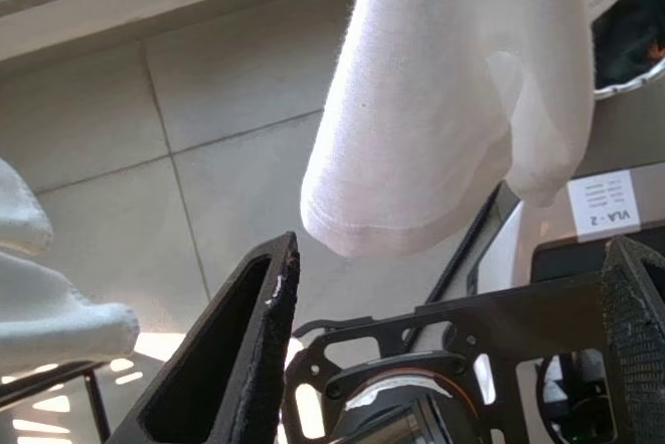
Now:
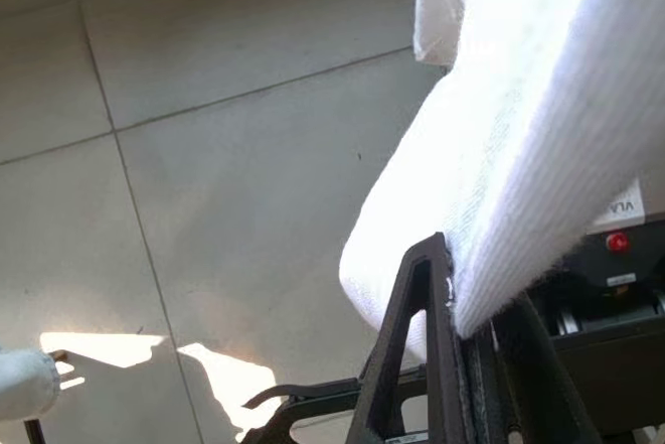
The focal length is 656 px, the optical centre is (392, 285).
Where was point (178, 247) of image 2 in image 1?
[226, 256]
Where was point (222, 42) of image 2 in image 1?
[266, 76]
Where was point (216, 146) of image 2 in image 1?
[260, 167]
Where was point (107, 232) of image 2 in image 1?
[164, 243]
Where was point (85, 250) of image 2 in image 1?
[144, 259]
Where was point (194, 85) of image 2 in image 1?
[241, 113]
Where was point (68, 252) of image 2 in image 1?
[130, 260]
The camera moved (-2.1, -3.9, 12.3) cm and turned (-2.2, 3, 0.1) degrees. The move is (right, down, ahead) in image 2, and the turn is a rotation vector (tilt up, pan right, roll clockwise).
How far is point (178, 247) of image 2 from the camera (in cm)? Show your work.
Match in image 1: (226, 256)
Lens distortion: small
Corrected for the turn = (226, 256) rotated by (2.2, -3, -0.1) degrees = (188, 230)
Disparity in y = 230 - 247 = -17 px
Pixels from centre = 230 - 285 = -55 px
Depth = (focal length * move down - pixels from centre * move ahead) / disparity = (656 * (-3.9) - (-55) * 12.3) / (-17) = (-2558.4 - (-676.5)) / (-17) = -1881.9 / (-17) = 110.7 cm
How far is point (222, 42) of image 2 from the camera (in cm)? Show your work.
Match in image 1: (266, 76)
Lens distortion: small
Corrected for the turn = (266, 76) rotated by (2.2, -3, -0.1) degrees = (228, 46)
Disparity in x = 228 - 222 = 6 px, too small to triangulate
Estimated depth ≈ 114.4 cm
